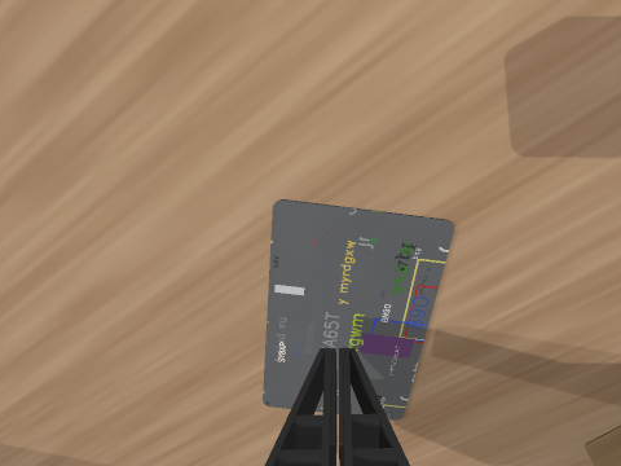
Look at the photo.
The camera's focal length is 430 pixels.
### Checking: how far is the card at 349,297 from my camera right now (inches)? Just the number.
5.5

### nearer the camera? the point at 117,31 or the point at 392,293
point at 117,31

### Work out how far the point at 4,238 is from the camera's viewpoint. In inches, please. Just the number.
5.6

### what's the gap in depth from the point at 435,228 to the point at 32,263
In inches, please. Just the number.
0.8

### Quick check: how far is the point at 4,238 from the card at 349,297 (inches)? Just the number.
4.3

### How far is the point at 251,335 from where the picture was taken (inches)? Just the number.
6.0

